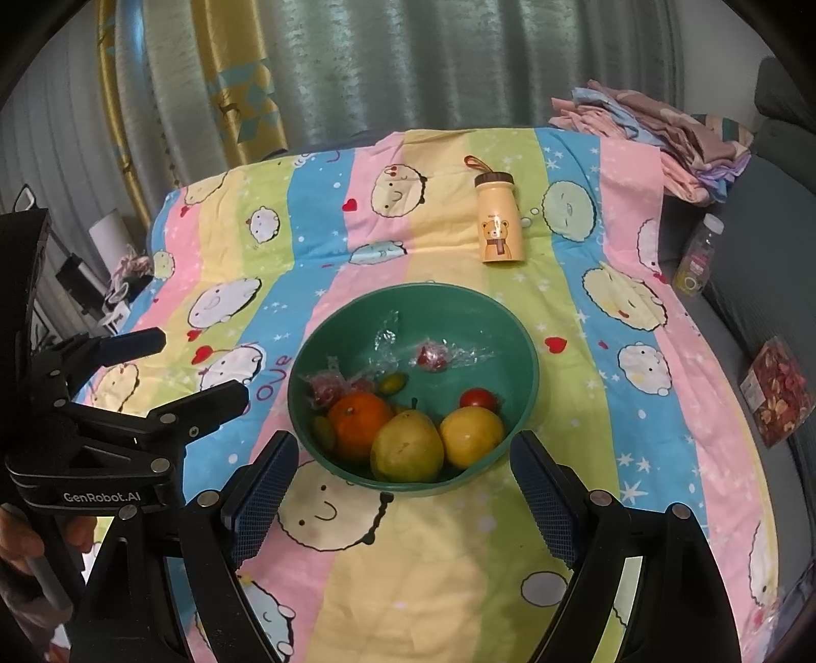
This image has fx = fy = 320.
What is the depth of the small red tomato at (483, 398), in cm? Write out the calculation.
True size ~ 3.3 cm
Opposite edges: (461, 396), (496, 400)
Size in pixels = sqrt((496 - 461)**2 + (400 - 396)**2) = 35 px
Distance = focal length * true size / size in pixels = 320 * 3.3 / 35 = 30.2 cm
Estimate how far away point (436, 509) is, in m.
0.233
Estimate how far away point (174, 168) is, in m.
0.775
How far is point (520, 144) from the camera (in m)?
0.434
